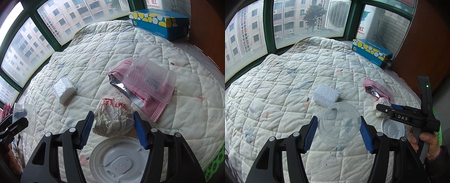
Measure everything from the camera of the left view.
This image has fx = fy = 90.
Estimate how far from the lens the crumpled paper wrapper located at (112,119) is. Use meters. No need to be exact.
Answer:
0.10 m.
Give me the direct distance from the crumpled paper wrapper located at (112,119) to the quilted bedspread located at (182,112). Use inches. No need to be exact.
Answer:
5 in.
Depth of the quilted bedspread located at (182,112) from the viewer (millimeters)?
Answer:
104 mm.
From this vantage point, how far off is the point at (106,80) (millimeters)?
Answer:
189 mm.
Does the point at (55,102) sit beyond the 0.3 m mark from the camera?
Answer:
No.
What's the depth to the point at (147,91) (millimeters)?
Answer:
125 mm.
